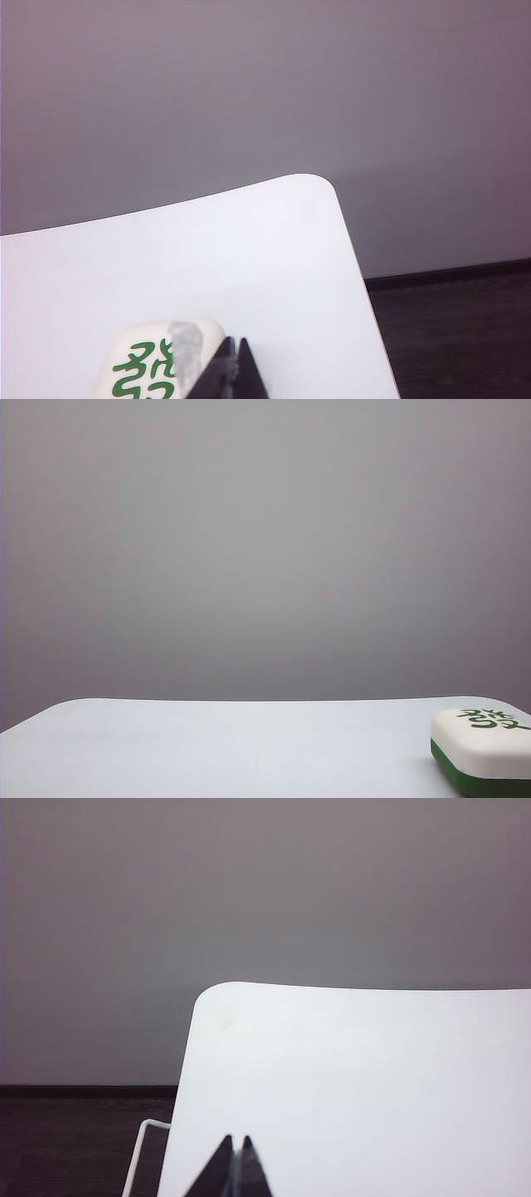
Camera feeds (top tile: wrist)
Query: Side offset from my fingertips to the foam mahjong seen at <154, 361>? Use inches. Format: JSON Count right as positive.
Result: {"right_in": -3.5}
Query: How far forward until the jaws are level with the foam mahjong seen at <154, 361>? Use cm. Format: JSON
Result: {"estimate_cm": 12.8}
